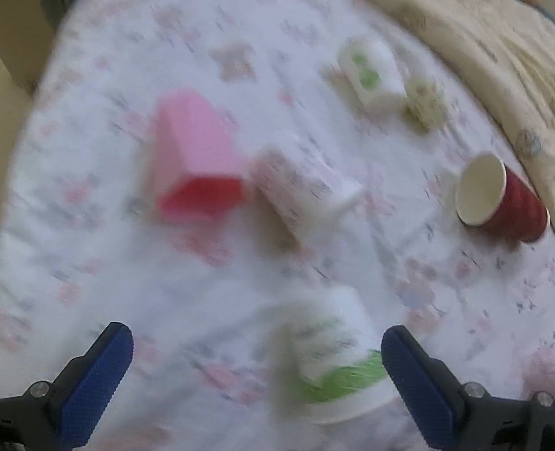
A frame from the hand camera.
Measured in 3D, the distance from the point at x=405, y=138 to the point at x=164, y=39 is 307 mm.
Along the optical axis, the point at x=439, y=338 is offset behind the point at x=174, y=383 by 63 mm.
In camera coordinates, the point at x=361, y=161 has a depth of 289 mm.
The point at x=164, y=39 and the point at x=184, y=431 differ in depth, and the closer of them is the point at x=184, y=431.
From where the picture was taken, the point at x=405, y=138 is about 319 mm away.
